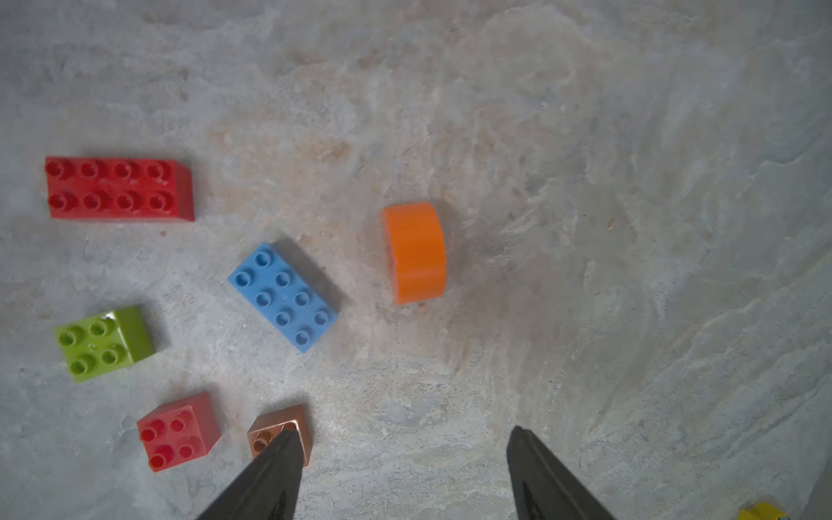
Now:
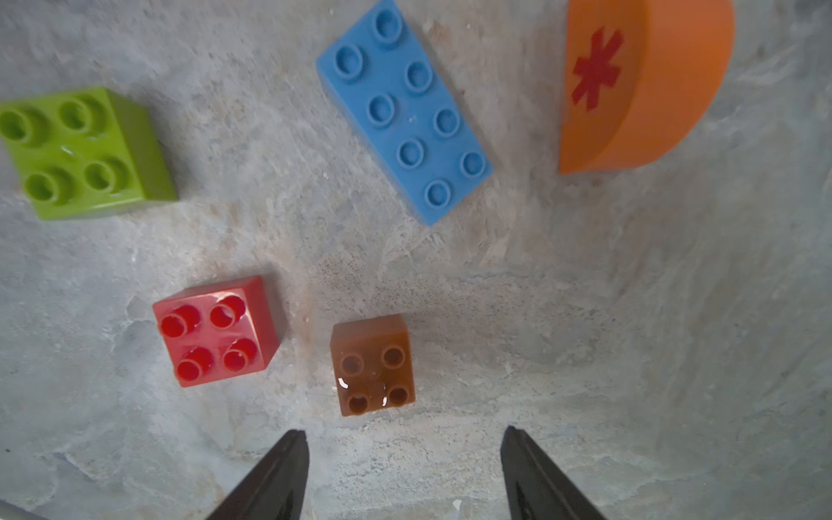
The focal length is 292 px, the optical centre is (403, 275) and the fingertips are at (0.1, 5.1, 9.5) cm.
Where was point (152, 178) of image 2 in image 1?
[138, 348]
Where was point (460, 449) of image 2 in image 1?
[358, 497]
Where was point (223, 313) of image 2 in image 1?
[179, 422]
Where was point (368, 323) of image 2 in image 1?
[279, 413]
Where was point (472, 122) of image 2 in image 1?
[331, 284]
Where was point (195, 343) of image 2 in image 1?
[162, 443]
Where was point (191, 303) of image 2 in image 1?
[160, 418]
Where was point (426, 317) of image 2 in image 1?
[319, 404]
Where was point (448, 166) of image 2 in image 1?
[306, 321]
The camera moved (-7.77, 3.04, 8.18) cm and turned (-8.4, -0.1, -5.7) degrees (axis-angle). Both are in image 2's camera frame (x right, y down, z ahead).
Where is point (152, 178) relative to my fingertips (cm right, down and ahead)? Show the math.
In image 1: (138, 348)
Lens distortion: small, but non-square pixels can throw off triangulation
Estimated depth ~ 10.2 cm
Right of the camera ~ -8.8 cm
Down from the camera ~ -3.2 cm
From the fingertips = (right, down, depth) - fingertips = (-8.8, -3.2, 10.2) - (0.1, 5.1, 9.5) = (-8.9, -8.3, 0.7) cm
Between the fingers? no
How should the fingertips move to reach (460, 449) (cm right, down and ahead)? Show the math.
In image 1: (358, 497)
Lens distortion: small
With the camera's turn undone = (358, 497) rotated by (8.4, 0.1, 5.7) degrees = (345, 431)
Parallax in x = 345 - 460 = -115 px
Pixels from centre = 345 - 403 = -58 px
Depth = (focal length * move right - pixels from centre * move ahead) / parallax = (292 * (-7.77) - (-58) * 8.18) / (-115) = (-2268.84 - (-474.44)) / (-115) = -1794.4 / (-115) = 15.6 cm
Right of the camera ~ 3.1 cm
Down from the camera ~ 8.6 cm
From the fingertips = (right, down, depth) - fingertips = (3.1, 8.6, 15.6) - (0.1, 5.1, 9.5) = (3.0, 3.5, 6.1) cm
Between the fingers? no
